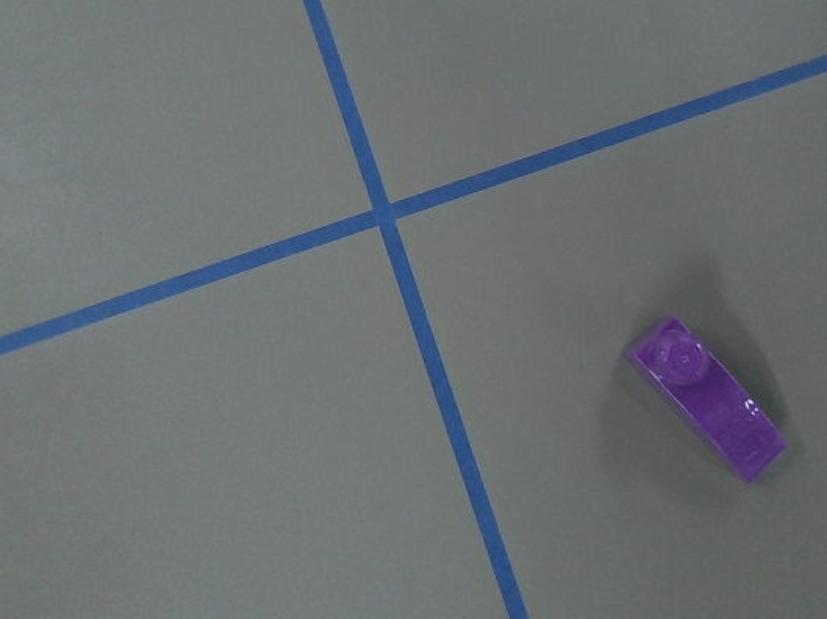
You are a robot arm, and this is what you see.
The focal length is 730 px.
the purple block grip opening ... 3.3 cm
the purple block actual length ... 9.4 cm
